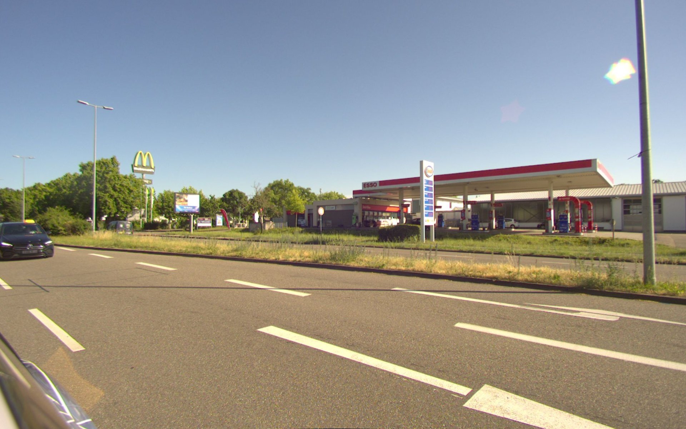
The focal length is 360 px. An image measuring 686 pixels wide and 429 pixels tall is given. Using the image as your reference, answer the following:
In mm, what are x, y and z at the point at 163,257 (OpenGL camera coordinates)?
(-7433, -1850, -15198)

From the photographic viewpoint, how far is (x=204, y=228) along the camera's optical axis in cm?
6513

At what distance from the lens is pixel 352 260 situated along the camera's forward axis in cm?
1102

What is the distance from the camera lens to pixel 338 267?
1063cm

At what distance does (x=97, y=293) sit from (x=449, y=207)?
7294cm

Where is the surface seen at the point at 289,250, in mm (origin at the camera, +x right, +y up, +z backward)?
(-1831, -1371, -13577)

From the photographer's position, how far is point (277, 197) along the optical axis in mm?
78115

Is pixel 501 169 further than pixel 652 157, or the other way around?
pixel 501 169

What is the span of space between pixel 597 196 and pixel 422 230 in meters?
32.9

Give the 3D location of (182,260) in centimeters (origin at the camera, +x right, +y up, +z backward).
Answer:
(-627, -183, -1438)

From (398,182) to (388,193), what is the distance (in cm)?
701

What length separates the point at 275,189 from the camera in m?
77.9

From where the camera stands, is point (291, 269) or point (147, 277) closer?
point (147, 277)

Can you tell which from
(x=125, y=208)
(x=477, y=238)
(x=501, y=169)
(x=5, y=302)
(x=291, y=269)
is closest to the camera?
(x=5, y=302)

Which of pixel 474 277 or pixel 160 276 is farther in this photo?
pixel 160 276

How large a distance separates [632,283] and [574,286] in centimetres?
103

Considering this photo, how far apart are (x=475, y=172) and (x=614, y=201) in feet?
82.4

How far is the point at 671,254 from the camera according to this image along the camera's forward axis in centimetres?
1838

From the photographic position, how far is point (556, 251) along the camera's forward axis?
1912cm

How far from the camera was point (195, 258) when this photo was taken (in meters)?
14.6

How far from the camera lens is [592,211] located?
124 ft

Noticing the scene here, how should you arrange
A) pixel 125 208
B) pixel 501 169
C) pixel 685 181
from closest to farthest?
pixel 501 169
pixel 685 181
pixel 125 208

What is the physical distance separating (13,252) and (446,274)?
666 inches
